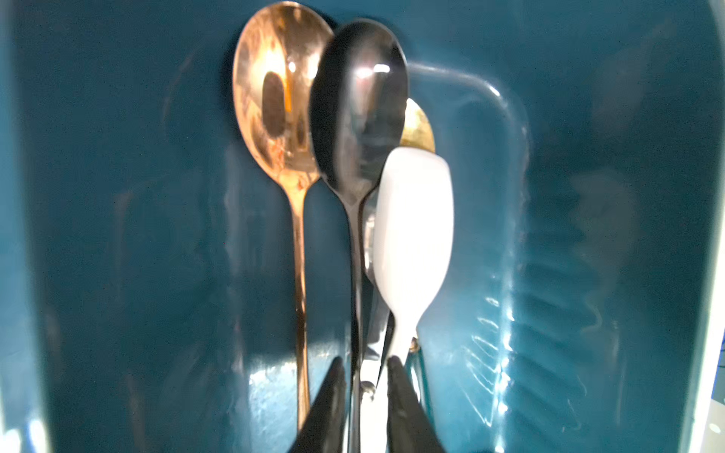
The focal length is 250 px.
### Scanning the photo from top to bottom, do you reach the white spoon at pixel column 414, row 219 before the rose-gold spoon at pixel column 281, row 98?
no

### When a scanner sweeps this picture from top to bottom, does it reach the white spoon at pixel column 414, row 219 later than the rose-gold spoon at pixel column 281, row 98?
yes

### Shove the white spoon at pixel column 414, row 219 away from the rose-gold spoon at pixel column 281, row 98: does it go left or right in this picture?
right

